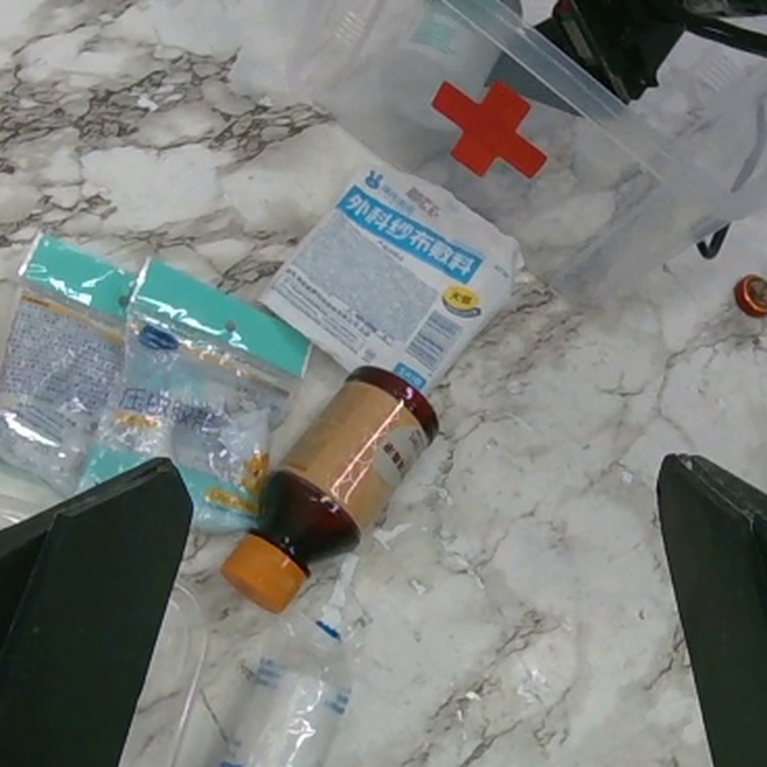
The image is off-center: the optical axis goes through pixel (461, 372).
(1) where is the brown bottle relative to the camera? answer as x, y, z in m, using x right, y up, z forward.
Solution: -0.045, -0.039, 0.304
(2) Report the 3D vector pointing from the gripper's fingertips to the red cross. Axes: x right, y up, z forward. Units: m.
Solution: 0.020, 0.127, 0.215
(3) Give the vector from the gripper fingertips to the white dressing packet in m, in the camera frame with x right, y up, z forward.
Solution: -0.024, 0.064, 0.225
